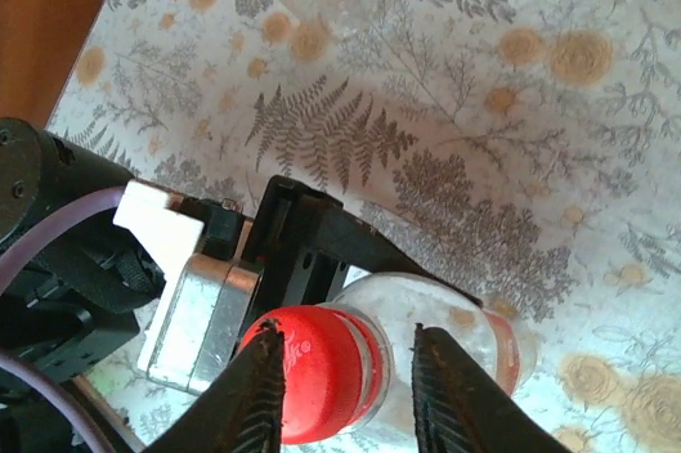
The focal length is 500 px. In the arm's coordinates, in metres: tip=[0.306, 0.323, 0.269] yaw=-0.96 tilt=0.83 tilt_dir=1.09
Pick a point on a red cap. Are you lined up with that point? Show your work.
Red cap: pixel (317, 367)
Spot straight below the gripper: (527, 320)
Error right in the image ≈ -0.013 m
Error up in the image ≈ -0.004 m
Image right, in the arm's axes = (cos(yaw), sin(yaw)) = (cos(-0.96), sin(-0.96)) = (0.574, -0.819)
Image up, in the arm's axes = (-sin(yaw), cos(yaw)) = (0.819, 0.574)
Move = error right · image right + error up · image up = -0.013 · (0.574, -0.819) + (-0.004) · (0.819, 0.574) = (-0.011, 0.008) m
Target = tip + move = (0.306, 0.323) + (-0.011, 0.008) = (0.295, 0.331) m
Distance to move = √((-0.011)² + 0.008²) = 0.014 m
Lined up (within 0.02 m)? 0.014 < 0.02, so yes
